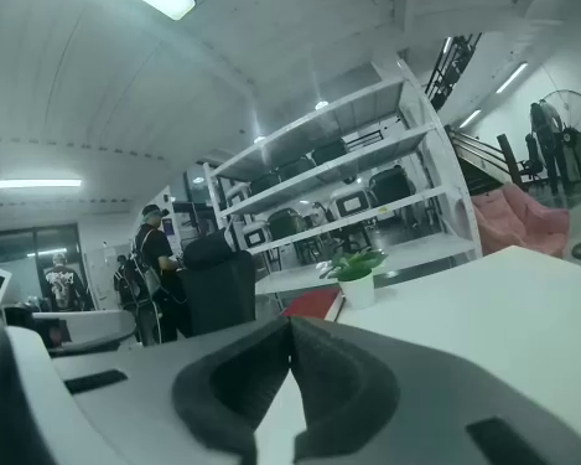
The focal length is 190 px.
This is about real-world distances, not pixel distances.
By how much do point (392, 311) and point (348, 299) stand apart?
12.8cm

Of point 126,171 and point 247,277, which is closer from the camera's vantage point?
point 247,277

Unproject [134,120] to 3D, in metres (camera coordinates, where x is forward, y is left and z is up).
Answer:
(1.605, 1.854, 1.310)

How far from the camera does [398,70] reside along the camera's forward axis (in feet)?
4.313

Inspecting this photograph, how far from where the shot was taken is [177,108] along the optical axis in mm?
1757

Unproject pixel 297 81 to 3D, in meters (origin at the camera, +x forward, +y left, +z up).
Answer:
(1.916, -0.093, 1.872)

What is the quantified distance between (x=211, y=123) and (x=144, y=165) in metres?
1.376

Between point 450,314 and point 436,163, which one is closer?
point 450,314

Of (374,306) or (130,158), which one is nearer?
(374,306)

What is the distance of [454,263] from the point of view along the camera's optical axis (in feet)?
4.632

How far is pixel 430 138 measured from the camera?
4.100 feet

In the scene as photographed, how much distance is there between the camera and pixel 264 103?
2.163m

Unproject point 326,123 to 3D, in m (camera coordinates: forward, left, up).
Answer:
(1.413, -0.303, 0.917)

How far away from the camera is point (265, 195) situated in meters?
1.472

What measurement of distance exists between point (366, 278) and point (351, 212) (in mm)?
944

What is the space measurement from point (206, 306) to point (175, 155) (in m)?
2.750

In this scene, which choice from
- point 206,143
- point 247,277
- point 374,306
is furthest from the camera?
point 206,143

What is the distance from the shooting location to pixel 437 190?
1002mm

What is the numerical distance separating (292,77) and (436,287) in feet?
8.159

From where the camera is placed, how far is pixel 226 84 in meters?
1.697

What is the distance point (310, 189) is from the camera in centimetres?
175.6

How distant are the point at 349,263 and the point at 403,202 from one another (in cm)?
85.7

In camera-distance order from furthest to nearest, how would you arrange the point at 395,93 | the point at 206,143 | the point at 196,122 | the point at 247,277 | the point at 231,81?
the point at 206,143 > the point at 196,122 > the point at 231,81 > the point at 395,93 > the point at 247,277
